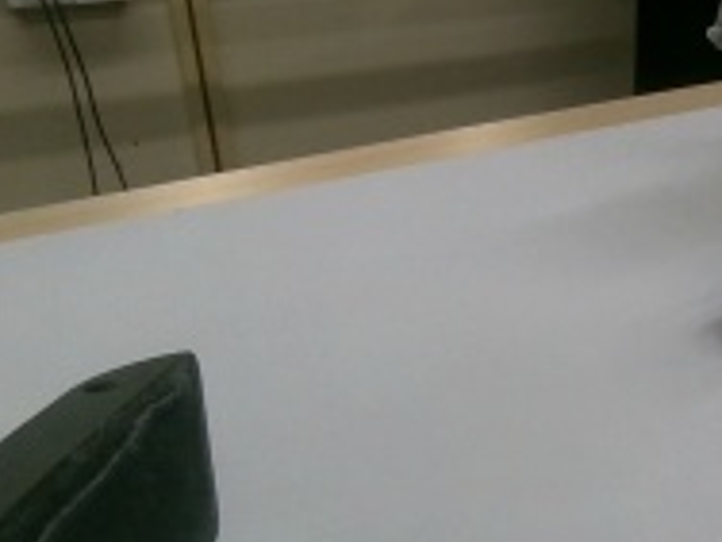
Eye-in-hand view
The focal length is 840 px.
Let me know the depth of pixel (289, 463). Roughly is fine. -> 0.3 m from the camera.
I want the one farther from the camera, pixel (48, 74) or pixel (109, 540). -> Pixel (48, 74) is the more distant one.
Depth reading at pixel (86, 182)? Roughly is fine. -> That's 1.5 m.
